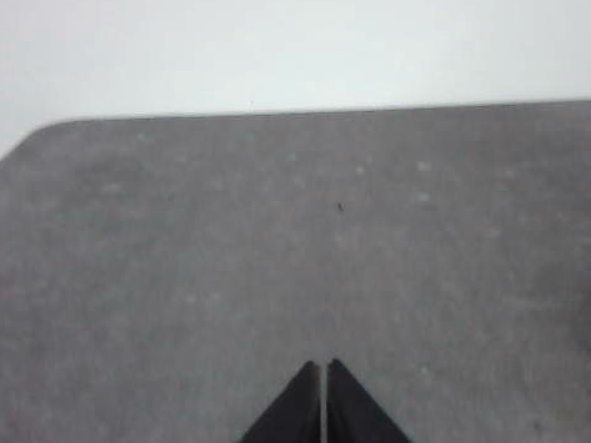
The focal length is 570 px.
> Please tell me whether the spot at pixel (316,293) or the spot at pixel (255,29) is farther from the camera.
the spot at pixel (255,29)
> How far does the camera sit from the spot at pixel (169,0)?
668mm
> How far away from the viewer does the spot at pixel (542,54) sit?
717mm
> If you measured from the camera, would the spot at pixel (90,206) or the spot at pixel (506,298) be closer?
the spot at pixel (506,298)
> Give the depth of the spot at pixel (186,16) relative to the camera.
677mm
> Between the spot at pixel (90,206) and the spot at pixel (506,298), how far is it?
353mm
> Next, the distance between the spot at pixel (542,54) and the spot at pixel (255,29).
363mm
